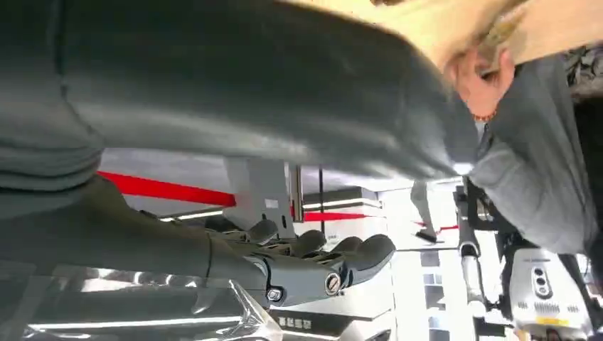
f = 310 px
<question>So how far away from us is the spot at column 161, row 155 in this picture? A rough figure will do.</question>
<answer>3.2 meters</answer>
<question>Kindly provide the distance between the spot at column 515, row 55 and the spot at column 299, row 317. A rough figure will do.</question>
<answer>5.6 meters</answer>
<question>Along the camera's depth axis, how much farther is the spot at column 476, row 307 than the spot at column 490, row 50? A rough figure will do.</question>
<answer>1.1 meters</answer>
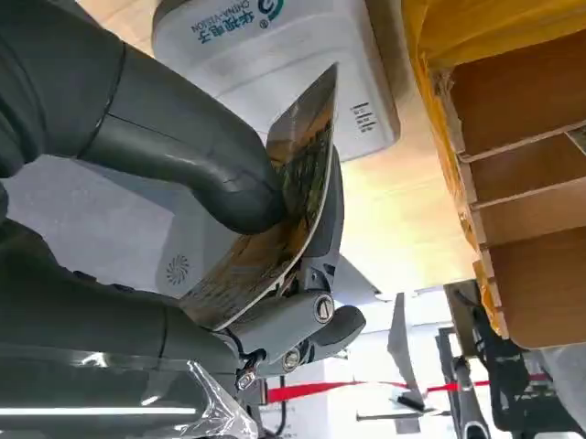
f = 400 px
<question>Kindly provide the distance between the spot at column 558, row 243 and the spot at column 192, row 48. A rough figure will do.</question>
<answer>0.2 meters</answer>
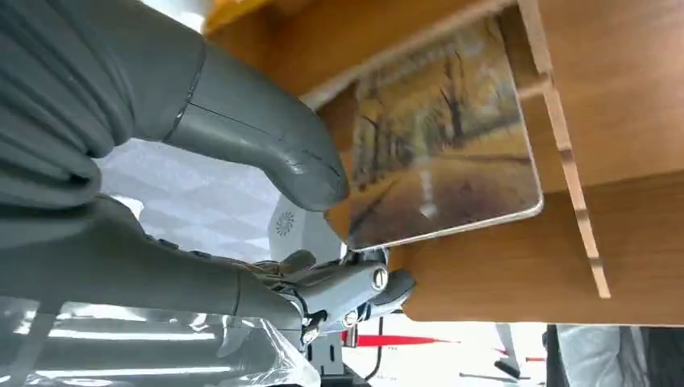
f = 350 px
<question>Kindly provide the distance between the spot at column 631, row 294 and the spot at column 438, row 266. A rough figure will do.</question>
<answer>0.1 meters</answer>
